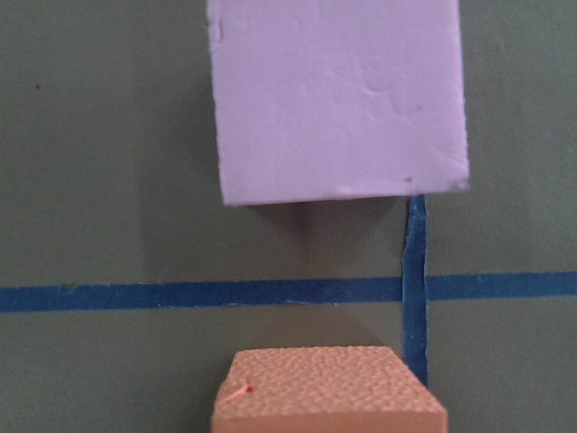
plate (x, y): not visible
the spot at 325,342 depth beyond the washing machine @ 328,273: not found
